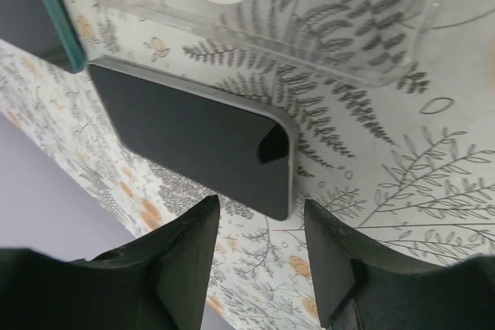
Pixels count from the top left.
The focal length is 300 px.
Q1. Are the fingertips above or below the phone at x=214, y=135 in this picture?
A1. The fingertips appear below the phone at x=214, y=135 in the picture.

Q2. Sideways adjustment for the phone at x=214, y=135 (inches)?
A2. Estimate: 1 inch left.

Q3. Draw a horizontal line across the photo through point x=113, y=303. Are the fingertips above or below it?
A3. In the photo, the fingertips are above point x=113, y=303.

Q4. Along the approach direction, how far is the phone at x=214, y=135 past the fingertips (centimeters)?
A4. The phone at x=214, y=135: 3 centimeters.

